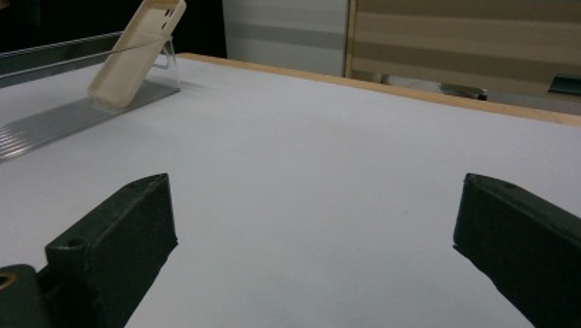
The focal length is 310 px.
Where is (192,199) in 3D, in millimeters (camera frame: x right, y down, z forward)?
(-76, 27, 236)

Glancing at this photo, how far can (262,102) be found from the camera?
397 mm

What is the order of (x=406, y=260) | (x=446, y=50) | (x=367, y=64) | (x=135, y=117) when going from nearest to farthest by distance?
(x=406, y=260) < (x=135, y=117) < (x=446, y=50) < (x=367, y=64)

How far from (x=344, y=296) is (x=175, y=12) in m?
0.399

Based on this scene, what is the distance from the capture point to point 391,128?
1.086ft

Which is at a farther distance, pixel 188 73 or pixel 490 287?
pixel 188 73

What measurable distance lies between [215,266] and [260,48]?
168.3 centimetres

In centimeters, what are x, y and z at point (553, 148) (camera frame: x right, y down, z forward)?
(24.6, -1.5, 29.0)

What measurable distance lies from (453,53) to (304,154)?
4.161 feet

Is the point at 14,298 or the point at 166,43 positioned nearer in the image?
the point at 14,298

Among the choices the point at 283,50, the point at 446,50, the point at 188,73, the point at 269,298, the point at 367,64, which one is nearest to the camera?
the point at 269,298

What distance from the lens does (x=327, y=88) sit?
43.5 cm

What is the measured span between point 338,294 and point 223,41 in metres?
1.616

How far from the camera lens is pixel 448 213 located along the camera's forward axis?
8.67 inches

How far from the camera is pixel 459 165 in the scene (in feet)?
0.889

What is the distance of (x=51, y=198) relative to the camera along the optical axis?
0.785 feet

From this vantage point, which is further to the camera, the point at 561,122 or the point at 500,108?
the point at 500,108

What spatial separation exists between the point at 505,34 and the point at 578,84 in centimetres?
31.0

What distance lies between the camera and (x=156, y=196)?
0.078 metres

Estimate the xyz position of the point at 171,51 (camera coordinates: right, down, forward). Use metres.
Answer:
(-0.158, -0.149, 0.407)

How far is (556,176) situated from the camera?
0.829 feet

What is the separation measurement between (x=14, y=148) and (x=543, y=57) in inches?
59.27

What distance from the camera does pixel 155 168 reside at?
0.272 meters
